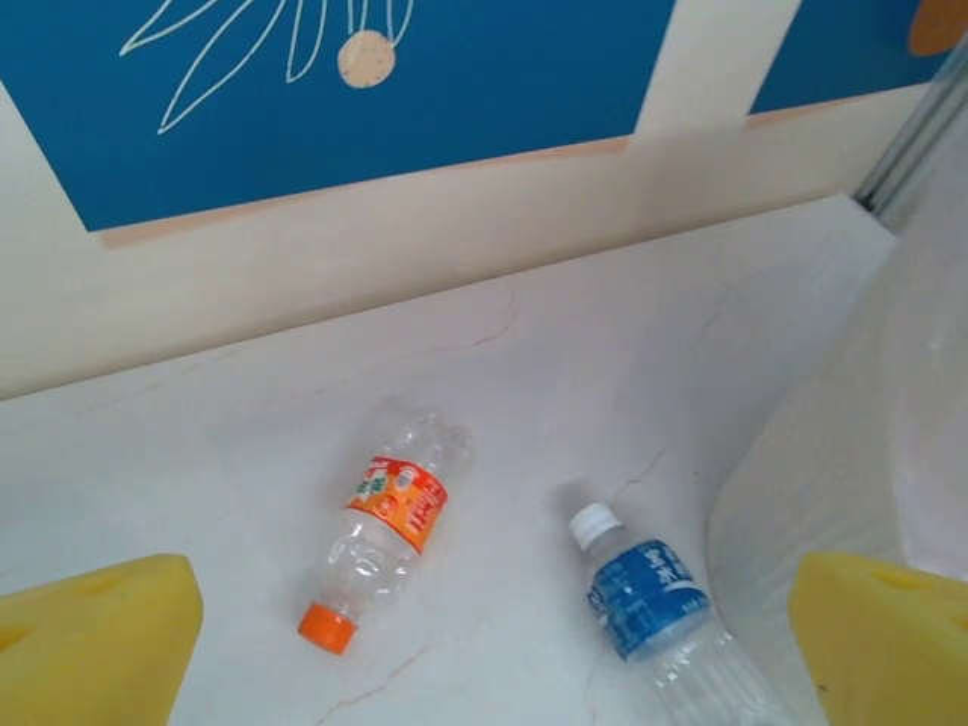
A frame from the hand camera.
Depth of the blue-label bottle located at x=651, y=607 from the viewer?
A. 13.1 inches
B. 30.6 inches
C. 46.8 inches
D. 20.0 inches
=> A
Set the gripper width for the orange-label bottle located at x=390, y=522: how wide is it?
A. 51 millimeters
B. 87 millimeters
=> A
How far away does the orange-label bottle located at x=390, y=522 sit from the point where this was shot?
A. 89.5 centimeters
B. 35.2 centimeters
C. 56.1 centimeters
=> B
